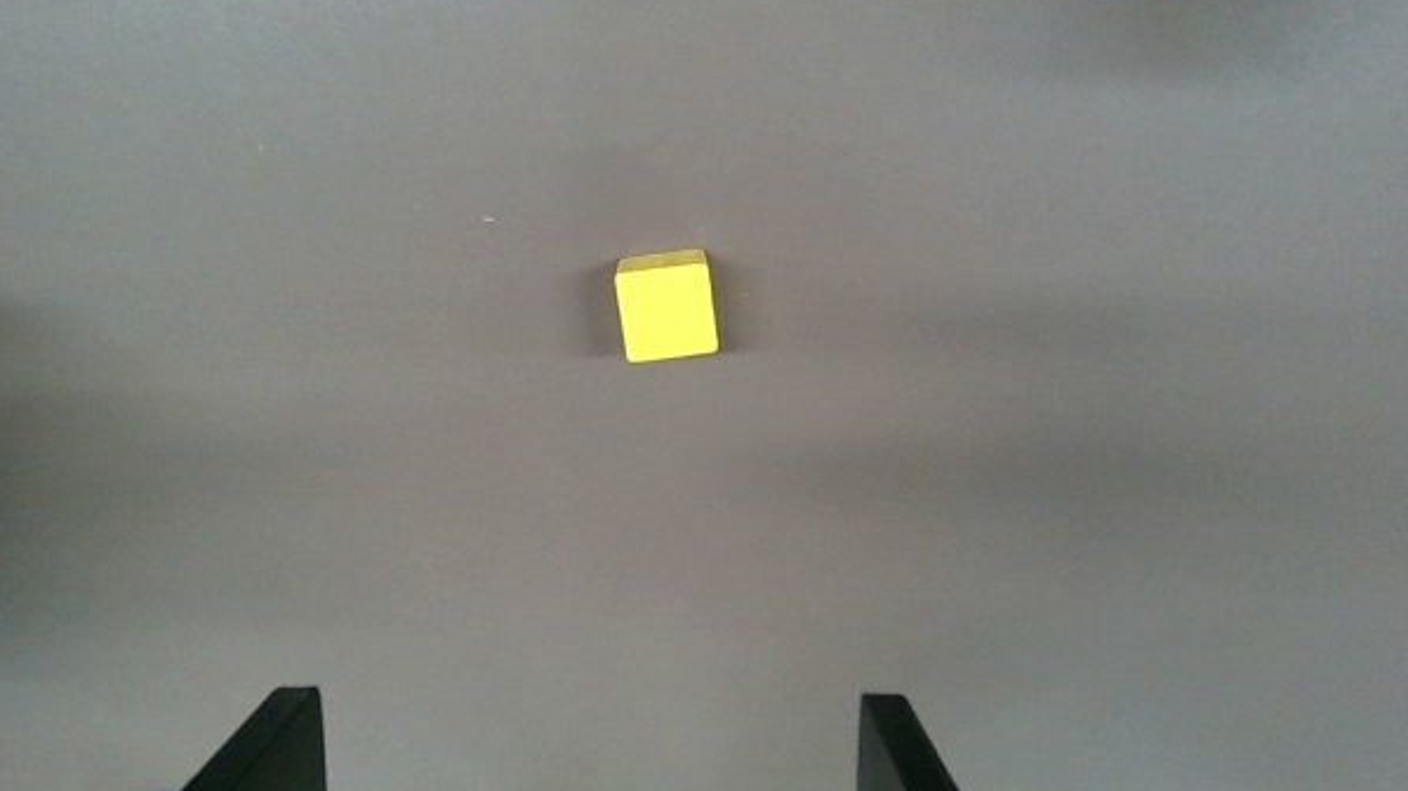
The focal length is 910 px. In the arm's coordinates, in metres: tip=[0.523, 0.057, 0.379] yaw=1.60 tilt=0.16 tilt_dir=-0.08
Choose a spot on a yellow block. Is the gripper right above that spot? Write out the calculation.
Yellow block: pixel (667, 311)
Going straight down, the gripper lands at: (643, 324)
Offset right in the image ≈ 0.013 m
Offset up in the image ≈ 0.007 m
Image right, in the arm's axes = (cos(yaw), sin(yaw)) = (cos(1.60), sin(1.60)) = (-0.029, 1.000)
Image up, in the arm's axes = (-sin(yaw), cos(yaw)) = (-1.000, -0.029)
Move = offset right × image right + offset up × image up = 0.013 × (-0.029, 1.000) + 0.007 × (-1.000, -0.029) = (-0.007, 0.013) m
Goal = tip + move = (0.523, 0.057) + (-0.007, 0.013) = (0.516, 0.070) m
Length of the move = √((-0.007)² + 0.013²) = 0.015 m
Lined up (within 0.02 m)? 0.015 < 0.02, so yes
